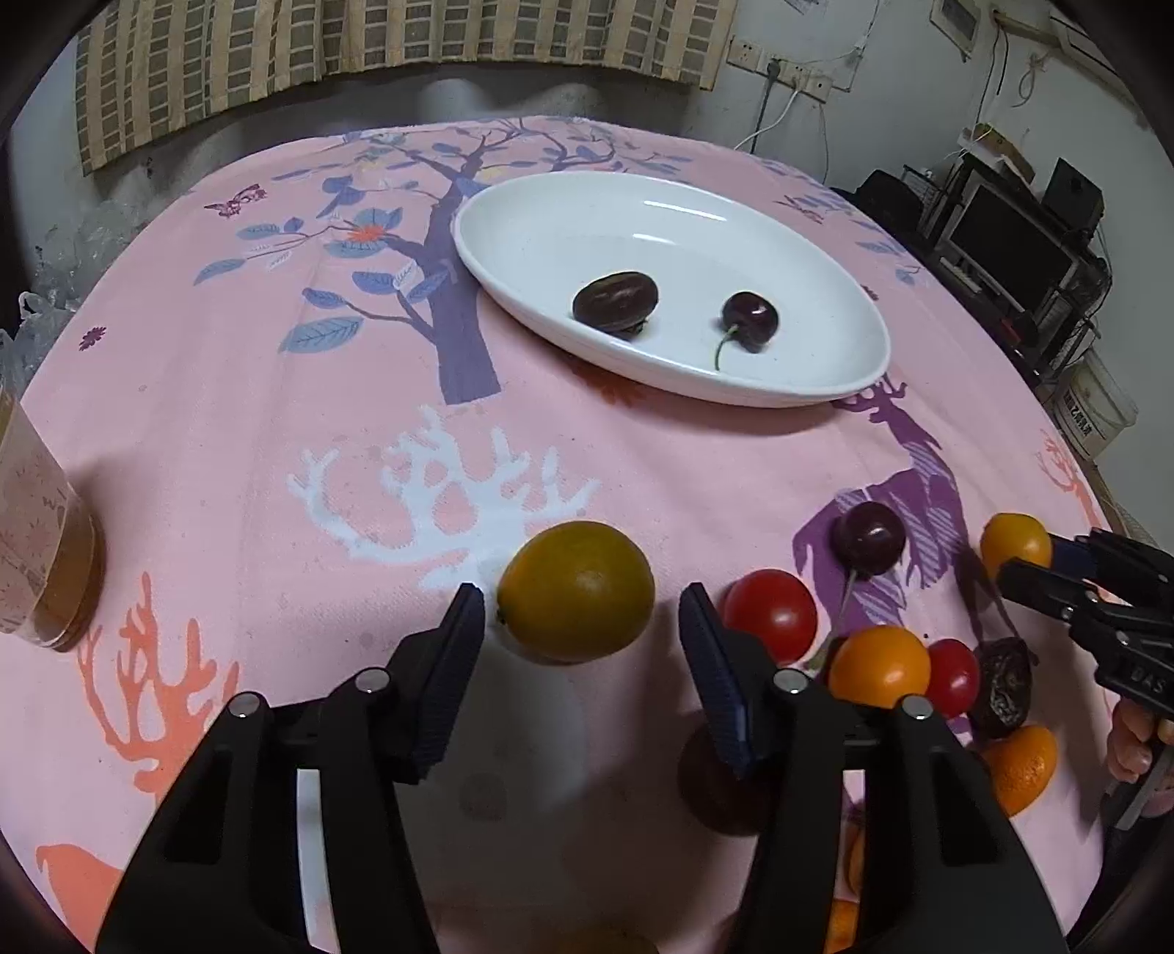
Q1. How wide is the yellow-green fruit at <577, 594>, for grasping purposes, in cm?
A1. approx. 4.0 centimeters

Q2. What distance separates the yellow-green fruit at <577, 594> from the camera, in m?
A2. approx. 0.104 meters

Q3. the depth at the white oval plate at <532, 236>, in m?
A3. approx. 0.245 meters

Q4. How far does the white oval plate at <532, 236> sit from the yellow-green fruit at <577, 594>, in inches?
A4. approx. 8.9 inches

